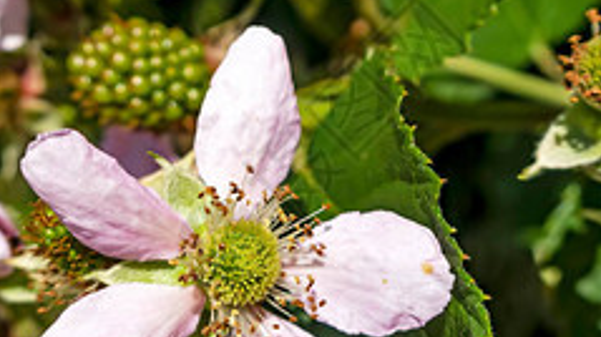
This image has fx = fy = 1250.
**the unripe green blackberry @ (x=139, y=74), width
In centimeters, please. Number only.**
1.2

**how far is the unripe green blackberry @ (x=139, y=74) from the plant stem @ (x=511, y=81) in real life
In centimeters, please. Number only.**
3.9

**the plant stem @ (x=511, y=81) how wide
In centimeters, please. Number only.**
0.2

